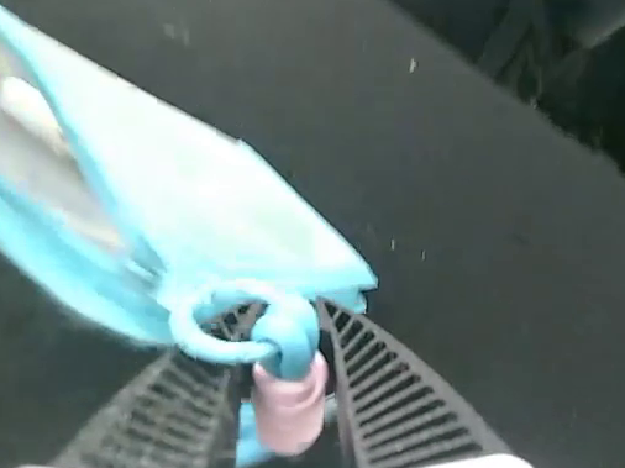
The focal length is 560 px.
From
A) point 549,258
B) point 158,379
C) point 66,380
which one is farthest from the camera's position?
point 549,258

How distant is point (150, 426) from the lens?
0.292ft

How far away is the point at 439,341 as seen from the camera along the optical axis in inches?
11.68

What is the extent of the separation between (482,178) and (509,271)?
68 mm

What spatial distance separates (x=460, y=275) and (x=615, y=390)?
0.328 feet

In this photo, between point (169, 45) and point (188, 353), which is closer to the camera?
point (188, 353)

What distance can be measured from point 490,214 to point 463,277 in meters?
0.05

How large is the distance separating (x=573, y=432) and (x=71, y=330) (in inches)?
9.84

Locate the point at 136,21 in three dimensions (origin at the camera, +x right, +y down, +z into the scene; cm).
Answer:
(-12.0, -14.5, 38.3)

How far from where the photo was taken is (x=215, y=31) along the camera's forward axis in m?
0.39

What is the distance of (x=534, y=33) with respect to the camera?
739 millimetres

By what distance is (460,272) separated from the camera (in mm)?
322

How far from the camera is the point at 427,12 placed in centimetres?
74.1

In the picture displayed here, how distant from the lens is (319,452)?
25.6cm

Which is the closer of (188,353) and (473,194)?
(188,353)

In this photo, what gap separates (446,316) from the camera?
1.001 ft

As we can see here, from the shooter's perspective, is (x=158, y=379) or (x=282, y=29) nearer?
(x=158, y=379)

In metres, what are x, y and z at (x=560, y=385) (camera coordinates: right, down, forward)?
(0.130, 0.080, 0.295)

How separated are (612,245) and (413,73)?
0.588ft

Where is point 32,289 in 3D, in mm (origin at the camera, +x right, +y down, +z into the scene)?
(-133, 26, 272)

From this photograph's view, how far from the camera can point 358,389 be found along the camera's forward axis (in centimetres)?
9.9

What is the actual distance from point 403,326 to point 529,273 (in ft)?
0.30

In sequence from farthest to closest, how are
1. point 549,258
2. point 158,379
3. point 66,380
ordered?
point 549,258 → point 66,380 → point 158,379
